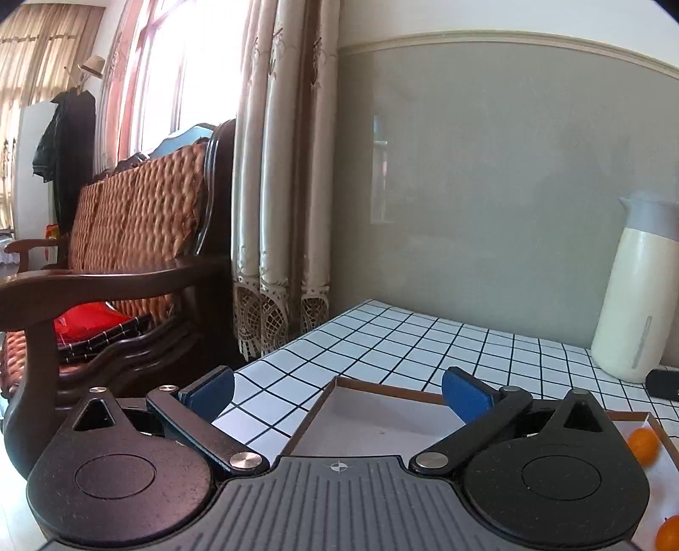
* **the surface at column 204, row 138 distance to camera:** 68.1cm
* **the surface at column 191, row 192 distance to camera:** 65.9cm
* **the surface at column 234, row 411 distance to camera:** 27.6cm
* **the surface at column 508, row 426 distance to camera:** 7.4cm
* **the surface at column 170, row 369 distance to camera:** 59.2cm
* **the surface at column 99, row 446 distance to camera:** 5.3cm
